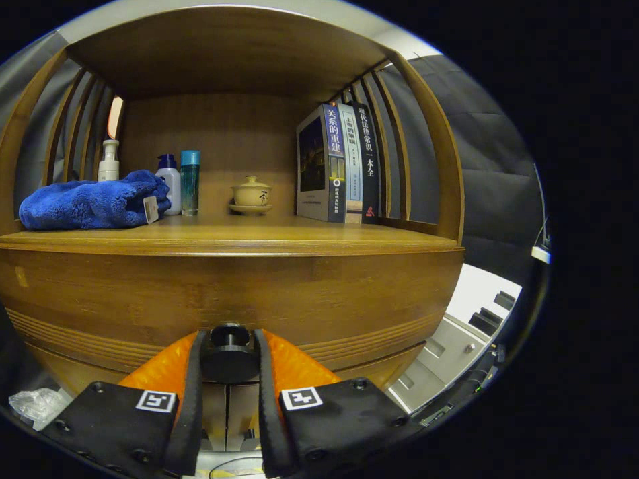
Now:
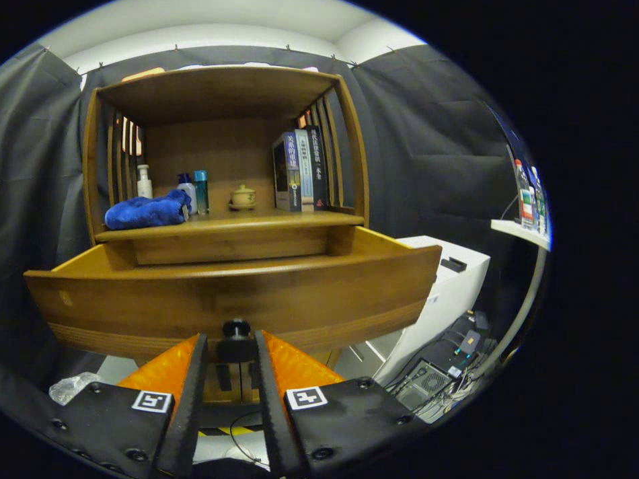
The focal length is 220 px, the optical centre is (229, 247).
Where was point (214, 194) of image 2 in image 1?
[209, 189]
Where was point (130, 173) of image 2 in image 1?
[93, 151]
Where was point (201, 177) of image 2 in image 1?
[190, 160]
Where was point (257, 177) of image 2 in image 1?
[274, 171]
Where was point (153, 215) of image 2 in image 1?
[79, 207]
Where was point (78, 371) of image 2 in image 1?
[37, 386]
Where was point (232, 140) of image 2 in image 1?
[242, 118]
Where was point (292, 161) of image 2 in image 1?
[334, 145]
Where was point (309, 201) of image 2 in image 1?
[355, 207]
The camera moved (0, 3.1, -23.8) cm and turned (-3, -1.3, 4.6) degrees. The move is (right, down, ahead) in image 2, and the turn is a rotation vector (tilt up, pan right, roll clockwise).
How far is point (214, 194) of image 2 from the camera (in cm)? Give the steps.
Match in image 1: (209, 189)
Lens distortion: too large to triangulate
Estimated depth ≈ 73.5 cm
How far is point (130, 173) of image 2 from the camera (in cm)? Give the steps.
Match in image 1: (93, 151)
Lens distortion: too large to triangulate
Estimated depth ≈ 57.2 cm
